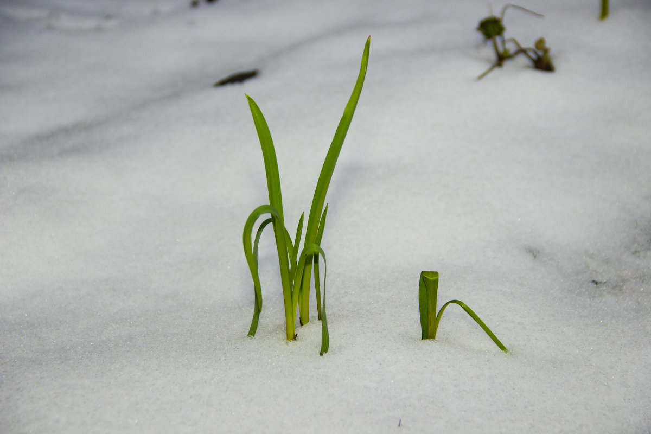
**How far back from the lens is the green sprout @ x=313, y=229?
1. 328 mm 2. 676 mm**
1

**Give the depth of the blade of grass leaning over @ x=326, y=181 relative to the camera.
1. 548 mm 2. 964 mm 3. 312 mm 4. 177 mm**
3

**distance the green sprout @ x=313, y=229 and the blade of grass leaning over @ x=326, y=181
1. 29 mm 2. 19 mm**
1

**Next: overall length of the green sprout @ x=313, y=229.
1. 156 mm 2. 104 mm**
1

